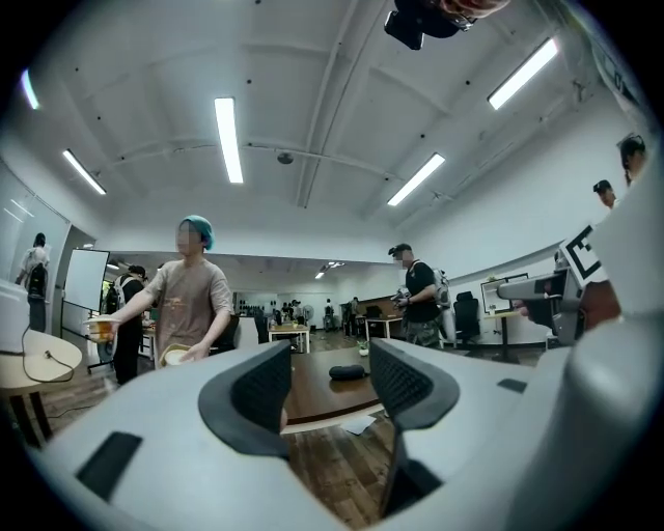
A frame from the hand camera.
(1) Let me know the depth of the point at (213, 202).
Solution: 281.8 cm
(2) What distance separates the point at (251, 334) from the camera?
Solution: 237.2 cm
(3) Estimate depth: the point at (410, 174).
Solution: 258.3 cm
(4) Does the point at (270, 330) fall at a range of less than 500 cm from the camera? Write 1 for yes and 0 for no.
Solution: 1
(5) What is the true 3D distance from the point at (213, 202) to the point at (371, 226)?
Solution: 380.7 cm
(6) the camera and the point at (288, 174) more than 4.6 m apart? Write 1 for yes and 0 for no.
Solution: 0
